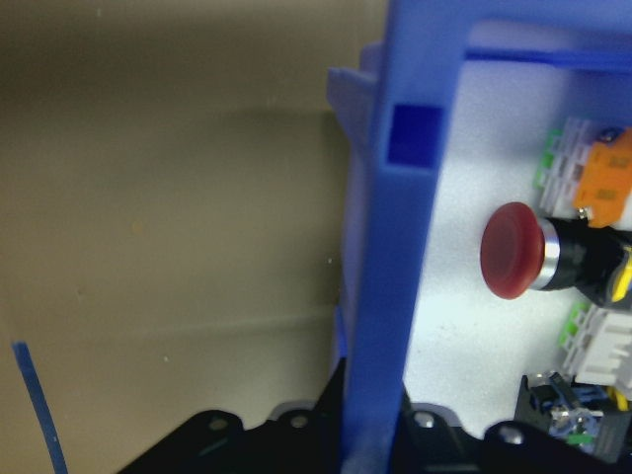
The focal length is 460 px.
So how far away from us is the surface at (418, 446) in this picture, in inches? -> about 4.0 inches
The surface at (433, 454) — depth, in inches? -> about 4.0 inches
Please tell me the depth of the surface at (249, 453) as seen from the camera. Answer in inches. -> about 3.9 inches
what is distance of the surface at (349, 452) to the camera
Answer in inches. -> about 4.1 inches
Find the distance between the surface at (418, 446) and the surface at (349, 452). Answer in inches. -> about 0.6 inches
